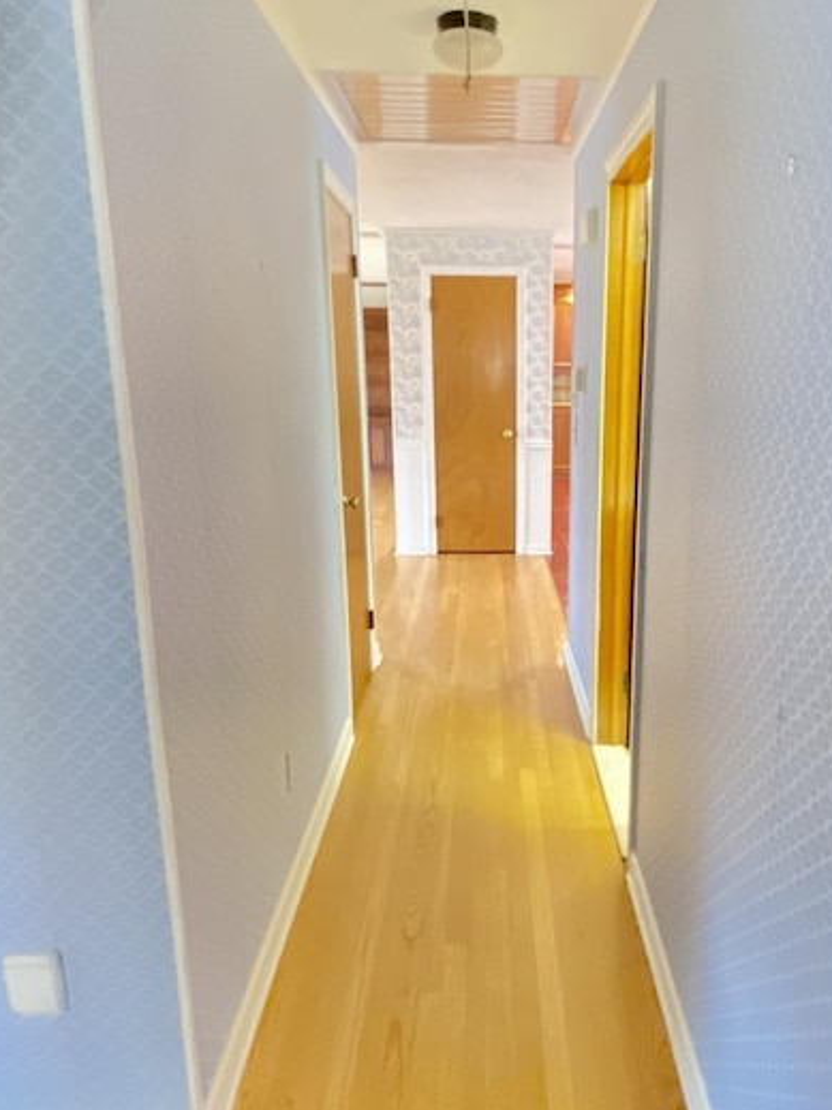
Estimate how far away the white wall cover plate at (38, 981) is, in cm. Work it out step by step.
Opposite edges: (34, 953), (34, 1017)
Actual size ~ 11.2 cm
Size in pixels = 1017 - 953 = 64 px
Focal length ~ 750 px
Distance = focal length * actual size / size in pixels = 750 * 11.2 / 64 = 131.2 cm
